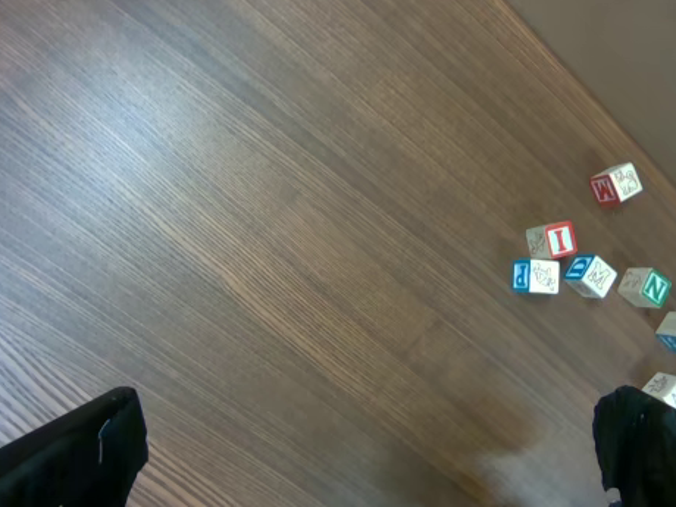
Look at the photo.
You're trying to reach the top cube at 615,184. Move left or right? Right.
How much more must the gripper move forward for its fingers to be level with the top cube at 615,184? Around 0.367 meters.
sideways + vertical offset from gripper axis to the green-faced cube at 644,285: Right by 0.259 meters; down by 0.168 meters.
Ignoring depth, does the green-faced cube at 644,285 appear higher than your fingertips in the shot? Yes.
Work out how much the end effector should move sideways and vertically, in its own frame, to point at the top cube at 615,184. Right by 0.228 meters; down by 0.079 meters.
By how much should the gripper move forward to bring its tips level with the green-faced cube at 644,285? Around 0.327 meters.
